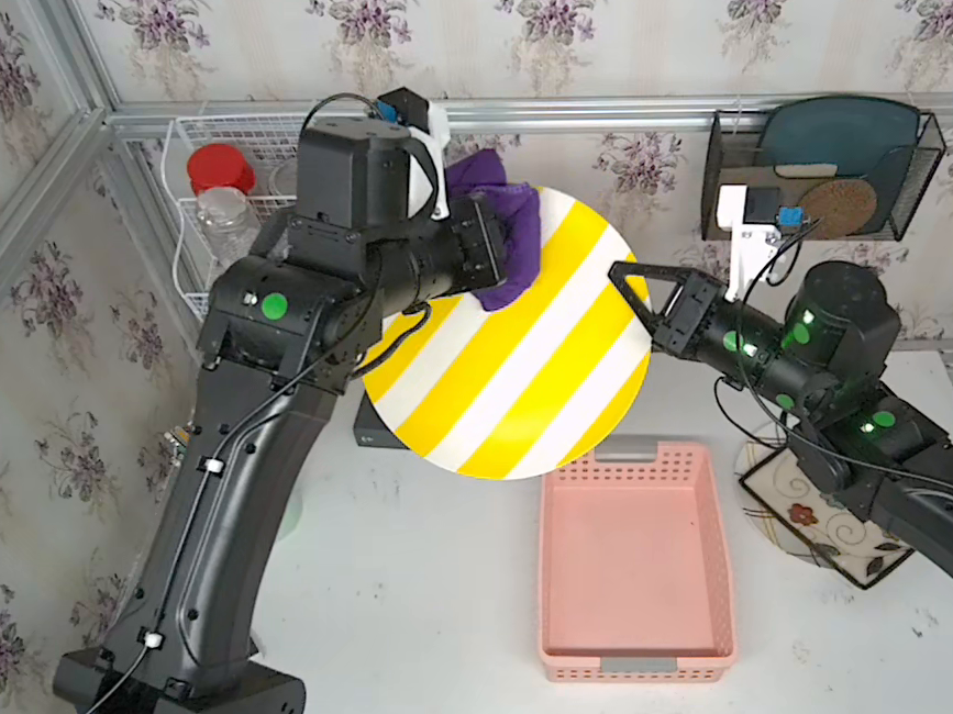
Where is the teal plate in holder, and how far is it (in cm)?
(859, 140), 93.9 cm
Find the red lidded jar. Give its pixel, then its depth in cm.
(208, 166), 92.8 cm
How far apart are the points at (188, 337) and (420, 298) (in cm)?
81.2
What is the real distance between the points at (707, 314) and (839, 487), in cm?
16.0
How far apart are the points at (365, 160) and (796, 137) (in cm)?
63.5
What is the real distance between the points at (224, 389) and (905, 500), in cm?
42.6
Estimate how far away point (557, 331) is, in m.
0.68
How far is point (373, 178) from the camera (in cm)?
47.2
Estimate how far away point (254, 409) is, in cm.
43.4
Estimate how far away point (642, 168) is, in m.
1.06
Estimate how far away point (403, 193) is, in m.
0.50
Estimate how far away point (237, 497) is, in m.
0.43
